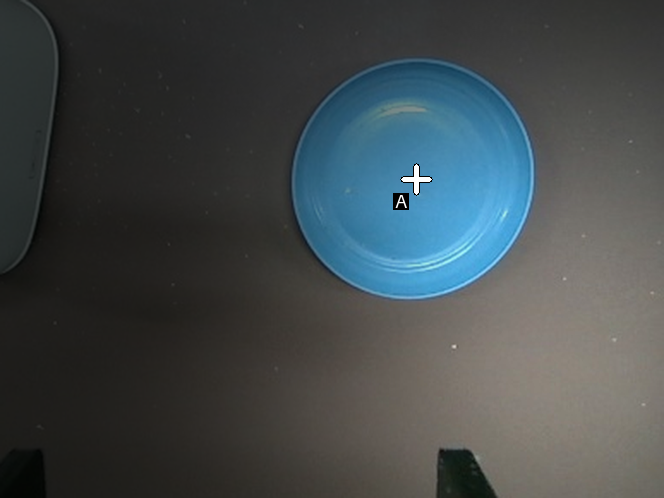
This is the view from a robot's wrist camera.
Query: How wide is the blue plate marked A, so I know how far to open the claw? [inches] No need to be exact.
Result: 8
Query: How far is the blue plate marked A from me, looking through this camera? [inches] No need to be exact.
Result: 22
